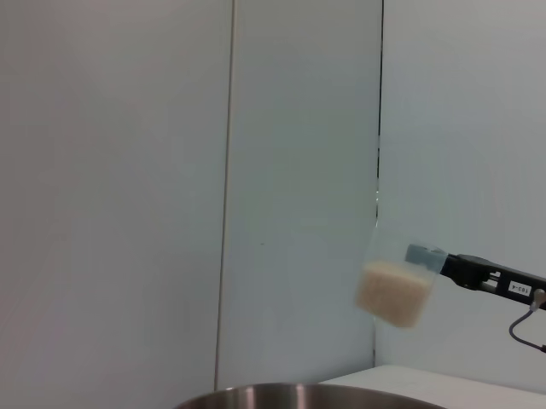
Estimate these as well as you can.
In the real scene, the spot at [89, 100] and the spot at [359, 91] are separated by 52.3 cm, point to point.
Out of the spot at [155, 366] and the spot at [60, 397], closest to the camera is the spot at [60, 397].
In the real scene, the spot at [60, 397] and the spot at [300, 46] are separated by 56.2 cm, point to point.
The straight-line distance between the spot at [104, 118] and the spot at [99, 141] is 2.3 cm.
